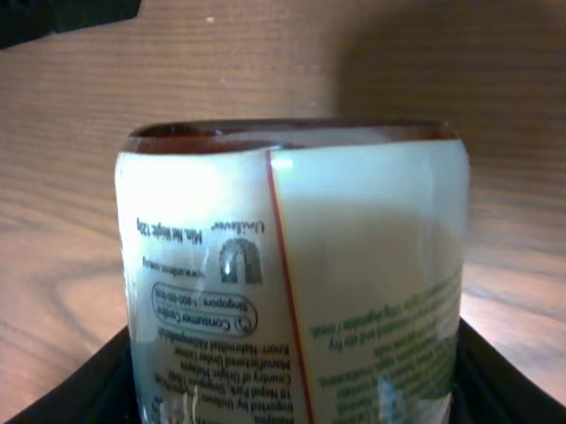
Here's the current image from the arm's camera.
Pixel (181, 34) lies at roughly 17.1 cm from the camera.
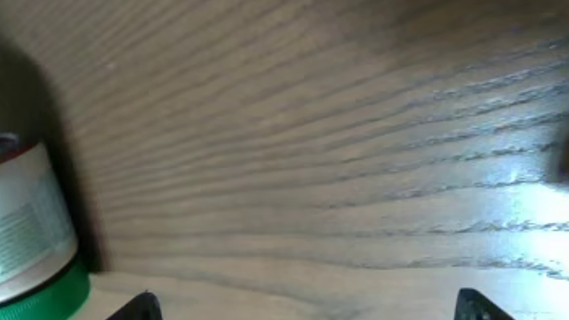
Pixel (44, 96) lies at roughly 24.2 cm from the camera.
